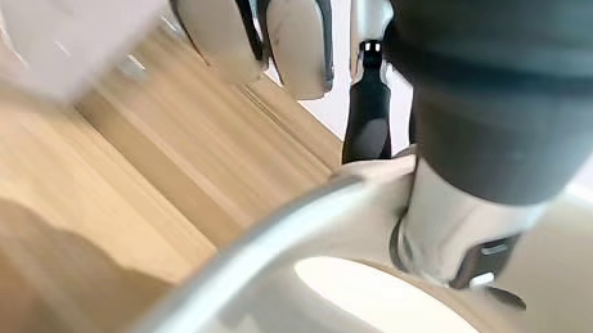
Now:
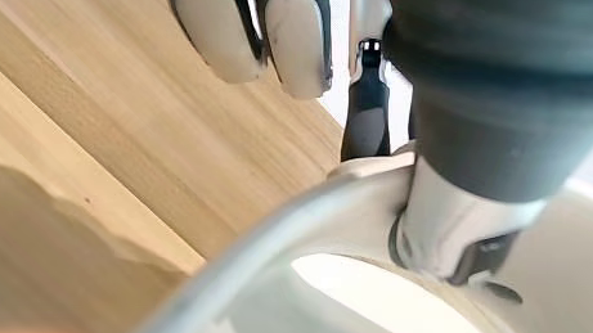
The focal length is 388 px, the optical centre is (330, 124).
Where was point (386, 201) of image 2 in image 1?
moved
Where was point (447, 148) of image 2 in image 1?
on the gripper
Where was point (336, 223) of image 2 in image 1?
moved
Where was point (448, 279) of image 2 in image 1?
on the gripper
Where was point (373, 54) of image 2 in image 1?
on the gripper
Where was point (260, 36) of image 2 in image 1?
on the gripper
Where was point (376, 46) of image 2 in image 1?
on the gripper
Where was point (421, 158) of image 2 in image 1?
on the gripper
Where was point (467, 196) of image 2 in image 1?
on the gripper
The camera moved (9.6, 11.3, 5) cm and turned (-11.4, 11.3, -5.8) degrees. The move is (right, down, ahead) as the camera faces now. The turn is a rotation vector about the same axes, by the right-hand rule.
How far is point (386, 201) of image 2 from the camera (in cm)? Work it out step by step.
Match in image 1: it moved, so can't triangulate
Estimated depth ≈ 8.6 cm
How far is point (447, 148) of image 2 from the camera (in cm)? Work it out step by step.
Match in image 1: it moves with the camera, so can't triangulate
Estimated depth ≈ 6.3 cm
